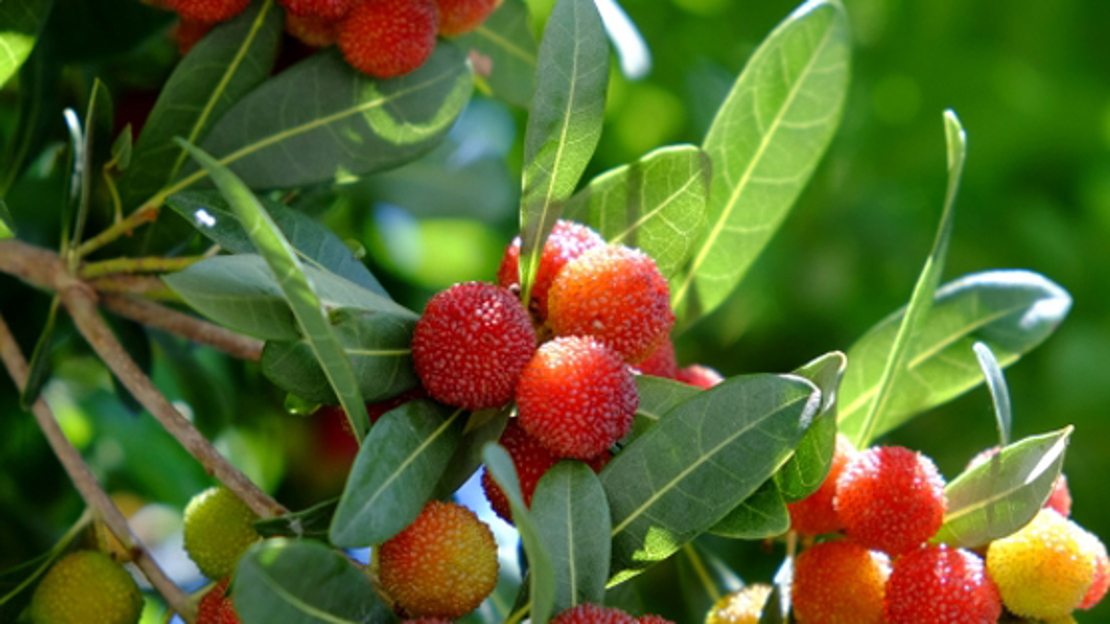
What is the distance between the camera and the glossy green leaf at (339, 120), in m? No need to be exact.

0.42 meters

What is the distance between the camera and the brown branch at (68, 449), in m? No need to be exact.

0.41 meters

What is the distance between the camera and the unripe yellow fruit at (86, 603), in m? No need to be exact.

0.39 meters

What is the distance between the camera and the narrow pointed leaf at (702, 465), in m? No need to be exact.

0.36 meters

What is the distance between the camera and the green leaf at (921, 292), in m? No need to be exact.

0.39 meters

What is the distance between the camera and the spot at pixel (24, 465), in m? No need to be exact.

0.53 meters

